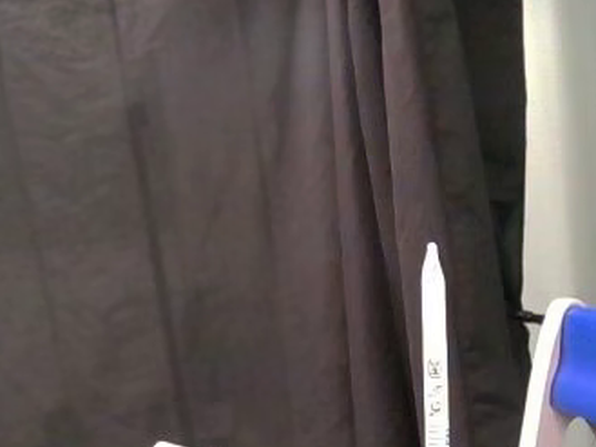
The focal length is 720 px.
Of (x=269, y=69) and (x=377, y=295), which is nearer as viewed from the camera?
(x=377, y=295)

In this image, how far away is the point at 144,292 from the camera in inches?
46.13

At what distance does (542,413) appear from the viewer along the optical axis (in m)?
0.461

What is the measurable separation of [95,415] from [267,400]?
0.899 ft

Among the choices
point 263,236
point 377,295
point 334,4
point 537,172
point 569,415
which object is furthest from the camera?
point 537,172

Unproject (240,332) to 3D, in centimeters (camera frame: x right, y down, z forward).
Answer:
(-9.0, 17.5, 115.5)

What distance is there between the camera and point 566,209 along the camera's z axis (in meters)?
1.185

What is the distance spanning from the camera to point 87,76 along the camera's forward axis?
1.194m

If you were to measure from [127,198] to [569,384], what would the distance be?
0.869m

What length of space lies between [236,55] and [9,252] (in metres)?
0.475

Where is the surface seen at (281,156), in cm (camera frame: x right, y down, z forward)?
(-2.3, -10.5, 115.9)

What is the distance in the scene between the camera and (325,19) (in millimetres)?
1120

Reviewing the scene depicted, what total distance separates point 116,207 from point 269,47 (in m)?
0.350

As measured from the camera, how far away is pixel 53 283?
1184 mm

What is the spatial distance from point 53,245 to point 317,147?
0.448 m

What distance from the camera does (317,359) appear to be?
1098 mm

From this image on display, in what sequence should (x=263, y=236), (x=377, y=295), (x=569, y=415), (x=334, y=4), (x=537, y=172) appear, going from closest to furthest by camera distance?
(x=569, y=415)
(x=377, y=295)
(x=334, y=4)
(x=263, y=236)
(x=537, y=172)

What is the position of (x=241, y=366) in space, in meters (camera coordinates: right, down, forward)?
(-0.088, 0.230, 1.152)

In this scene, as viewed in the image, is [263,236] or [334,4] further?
[263,236]

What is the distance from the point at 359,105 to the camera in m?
0.990

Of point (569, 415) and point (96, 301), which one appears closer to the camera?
point (569, 415)

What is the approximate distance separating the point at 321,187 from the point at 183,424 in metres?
0.439

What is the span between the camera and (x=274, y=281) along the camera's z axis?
1.152m
